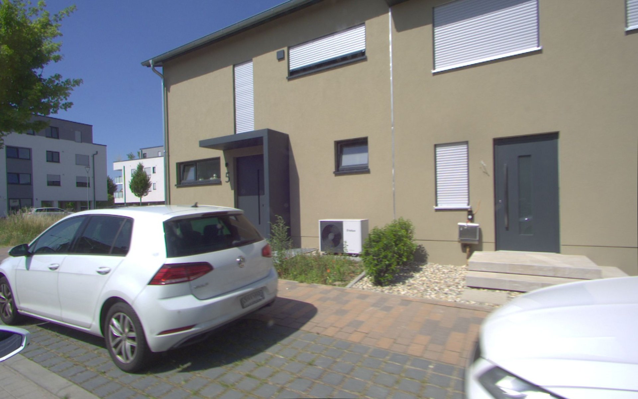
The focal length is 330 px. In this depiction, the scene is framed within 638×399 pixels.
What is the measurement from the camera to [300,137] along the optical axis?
890 cm

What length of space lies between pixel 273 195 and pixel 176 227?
17.7 feet

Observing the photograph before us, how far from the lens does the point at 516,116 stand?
20.8 feet

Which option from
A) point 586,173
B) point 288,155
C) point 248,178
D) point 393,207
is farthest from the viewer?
point 248,178

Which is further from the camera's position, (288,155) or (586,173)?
(288,155)

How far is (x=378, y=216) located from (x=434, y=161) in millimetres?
1730

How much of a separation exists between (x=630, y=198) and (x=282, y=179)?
23.3 ft

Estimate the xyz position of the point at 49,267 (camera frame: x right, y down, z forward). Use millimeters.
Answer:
(-2888, 630, 3484)

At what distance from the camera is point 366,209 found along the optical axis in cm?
795

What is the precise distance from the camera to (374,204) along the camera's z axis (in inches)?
308

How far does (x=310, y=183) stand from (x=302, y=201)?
52 cm

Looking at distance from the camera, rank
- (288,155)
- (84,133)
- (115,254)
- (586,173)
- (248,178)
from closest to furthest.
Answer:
(115,254) < (586,173) < (288,155) < (248,178) < (84,133)

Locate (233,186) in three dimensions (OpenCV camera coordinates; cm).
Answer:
(-270, -57, 1023)

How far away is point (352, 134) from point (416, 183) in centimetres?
200

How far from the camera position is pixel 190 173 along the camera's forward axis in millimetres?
12164

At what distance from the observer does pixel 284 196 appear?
29.2ft

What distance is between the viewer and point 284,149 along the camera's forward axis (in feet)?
29.0

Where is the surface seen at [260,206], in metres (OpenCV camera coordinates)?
(-1.78, 0.03, 9.89)

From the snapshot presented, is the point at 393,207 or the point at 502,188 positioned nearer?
the point at 502,188

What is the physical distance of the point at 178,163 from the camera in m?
11.6

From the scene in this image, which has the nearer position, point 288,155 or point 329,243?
point 329,243

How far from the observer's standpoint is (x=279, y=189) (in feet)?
28.6

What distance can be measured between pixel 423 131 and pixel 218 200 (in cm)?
663
